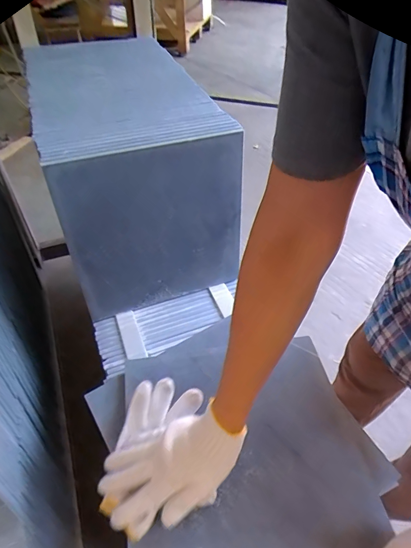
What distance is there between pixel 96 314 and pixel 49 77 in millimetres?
532

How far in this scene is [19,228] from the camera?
129.5cm

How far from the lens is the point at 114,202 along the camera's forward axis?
0.56 meters

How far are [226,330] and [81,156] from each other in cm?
35.2

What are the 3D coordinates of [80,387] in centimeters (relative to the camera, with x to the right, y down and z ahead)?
(-39.9, 36.1, 115.3)

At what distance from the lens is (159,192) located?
59.0 cm

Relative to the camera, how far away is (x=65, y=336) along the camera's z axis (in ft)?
3.79

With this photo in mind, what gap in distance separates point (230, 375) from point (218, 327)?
20.6cm

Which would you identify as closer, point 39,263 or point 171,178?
point 171,178

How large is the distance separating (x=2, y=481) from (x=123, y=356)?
0.25m

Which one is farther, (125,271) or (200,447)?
(125,271)

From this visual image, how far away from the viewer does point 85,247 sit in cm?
58.6

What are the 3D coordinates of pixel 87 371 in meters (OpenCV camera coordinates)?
(-0.386, 0.318, 1.186)

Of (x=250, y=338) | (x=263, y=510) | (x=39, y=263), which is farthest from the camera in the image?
(x=39, y=263)

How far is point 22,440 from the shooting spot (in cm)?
55.9

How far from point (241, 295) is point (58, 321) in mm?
938

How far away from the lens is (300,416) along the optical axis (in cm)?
51.6

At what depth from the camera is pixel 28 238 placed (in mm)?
1401

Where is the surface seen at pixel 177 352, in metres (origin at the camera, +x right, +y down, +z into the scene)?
(-0.045, 0.128, 0.590)

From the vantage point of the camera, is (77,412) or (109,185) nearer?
(109,185)

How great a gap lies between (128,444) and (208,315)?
0.30 m

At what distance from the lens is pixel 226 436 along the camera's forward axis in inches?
16.21

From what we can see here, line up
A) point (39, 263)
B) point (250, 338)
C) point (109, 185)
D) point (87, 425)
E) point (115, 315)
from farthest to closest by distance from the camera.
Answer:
point (39, 263), point (87, 425), point (115, 315), point (109, 185), point (250, 338)
